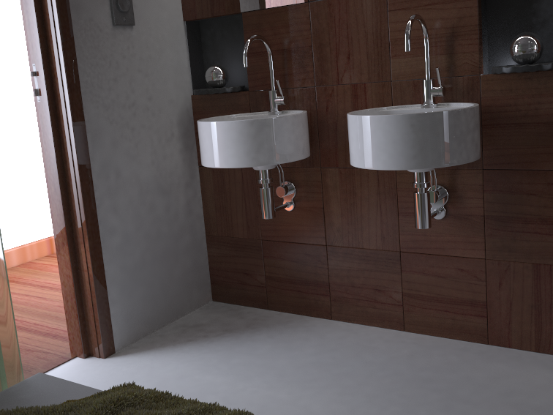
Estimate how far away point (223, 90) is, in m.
2.76
